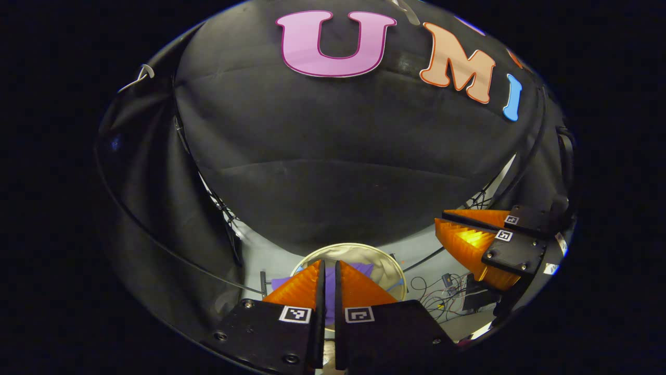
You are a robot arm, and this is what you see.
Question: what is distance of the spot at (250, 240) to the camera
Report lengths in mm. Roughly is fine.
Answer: 844 millimeters

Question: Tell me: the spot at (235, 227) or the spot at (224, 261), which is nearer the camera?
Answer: The spot at (224, 261)

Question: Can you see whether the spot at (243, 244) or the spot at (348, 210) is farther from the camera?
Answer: The spot at (243, 244)

